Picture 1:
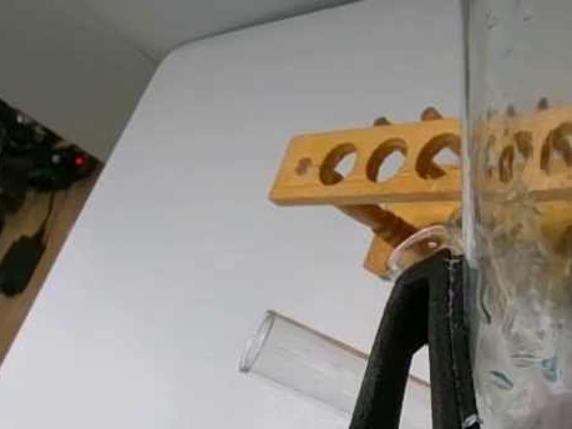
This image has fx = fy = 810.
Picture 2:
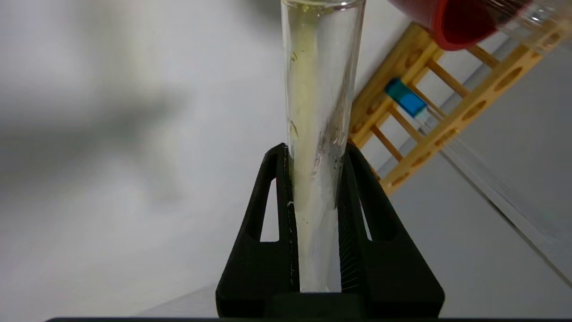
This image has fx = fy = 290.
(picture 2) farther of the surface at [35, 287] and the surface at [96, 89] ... surface at [35, 287]
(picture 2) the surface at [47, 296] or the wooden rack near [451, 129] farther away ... surface at [47, 296]
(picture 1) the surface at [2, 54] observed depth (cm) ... 97.6
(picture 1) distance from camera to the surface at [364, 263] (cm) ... 43.2
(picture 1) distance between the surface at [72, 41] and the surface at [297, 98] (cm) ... 35.5
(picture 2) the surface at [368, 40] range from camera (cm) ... 23.7
